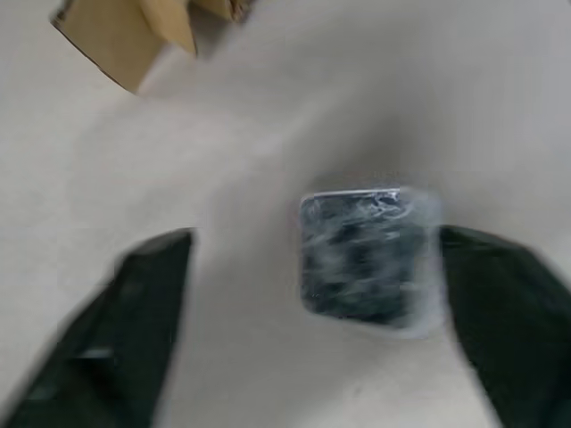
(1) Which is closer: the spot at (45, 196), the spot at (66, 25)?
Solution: It looks like the spot at (66, 25) is nearer.
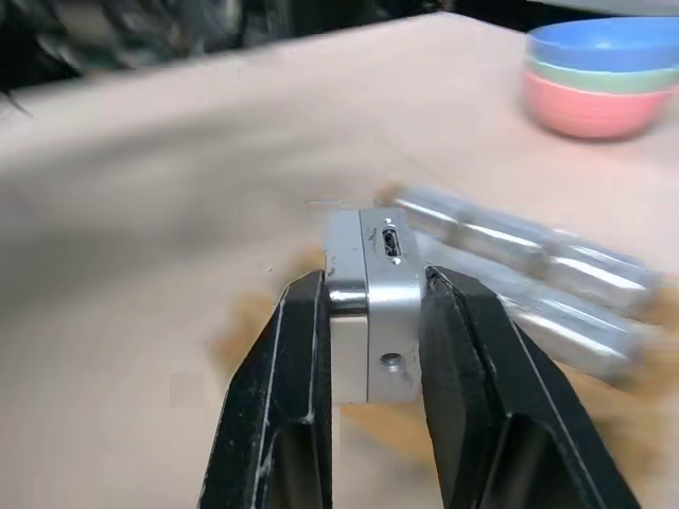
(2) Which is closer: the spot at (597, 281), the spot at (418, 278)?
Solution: It looks like the spot at (418, 278) is nearer.
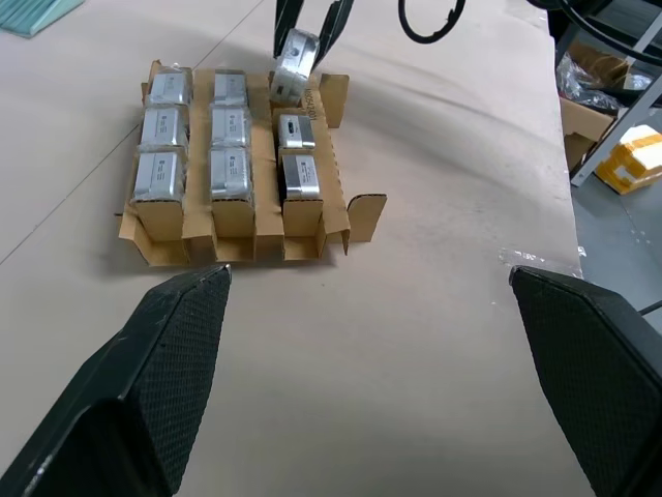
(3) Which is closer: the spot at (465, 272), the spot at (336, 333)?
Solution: It looks like the spot at (336, 333) is nearer.
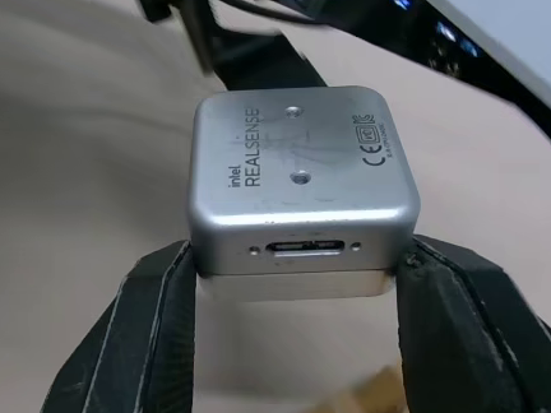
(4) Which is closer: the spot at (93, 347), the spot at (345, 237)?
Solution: It looks like the spot at (93, 347) is nearer.
